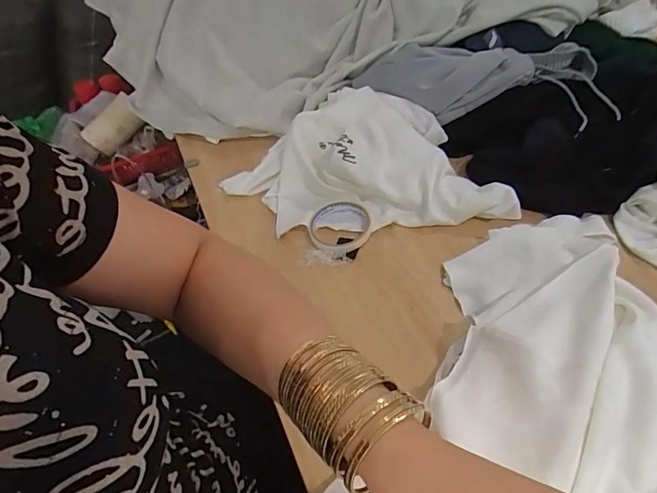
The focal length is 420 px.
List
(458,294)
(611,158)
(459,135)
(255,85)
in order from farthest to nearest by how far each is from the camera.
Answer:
(255,85)
(459,135)
(611,158)
(458,294)

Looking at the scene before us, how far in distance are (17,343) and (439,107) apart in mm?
614

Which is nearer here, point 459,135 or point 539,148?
point 539,148

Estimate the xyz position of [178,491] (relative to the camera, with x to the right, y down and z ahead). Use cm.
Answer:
(-9.9, 16.4, 29.9)

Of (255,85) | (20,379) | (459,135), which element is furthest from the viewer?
(255,85)

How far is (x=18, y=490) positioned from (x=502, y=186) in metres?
0.536

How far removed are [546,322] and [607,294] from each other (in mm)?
68

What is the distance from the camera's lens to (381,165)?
23.55 inches

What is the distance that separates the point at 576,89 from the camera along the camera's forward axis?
643 mm

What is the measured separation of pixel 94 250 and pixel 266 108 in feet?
1.745

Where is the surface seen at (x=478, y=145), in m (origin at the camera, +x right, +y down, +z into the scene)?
(0.233, -0.156, 0.628)

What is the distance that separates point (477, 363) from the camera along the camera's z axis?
15.29 inches

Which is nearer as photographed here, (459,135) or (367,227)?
(367,227)

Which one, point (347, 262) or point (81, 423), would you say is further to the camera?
point (347, 262)

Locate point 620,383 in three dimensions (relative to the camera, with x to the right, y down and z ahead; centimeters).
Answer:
(24.7, 11.5, 33.9)

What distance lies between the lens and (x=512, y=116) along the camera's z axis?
1.975 feet

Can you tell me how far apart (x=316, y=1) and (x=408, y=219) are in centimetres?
53.4

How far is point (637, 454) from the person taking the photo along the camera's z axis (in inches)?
12.66

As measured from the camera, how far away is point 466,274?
500mm

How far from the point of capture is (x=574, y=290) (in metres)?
0.399

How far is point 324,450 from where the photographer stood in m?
0.206

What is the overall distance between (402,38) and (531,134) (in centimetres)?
31.2

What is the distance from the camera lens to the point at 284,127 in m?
0.740
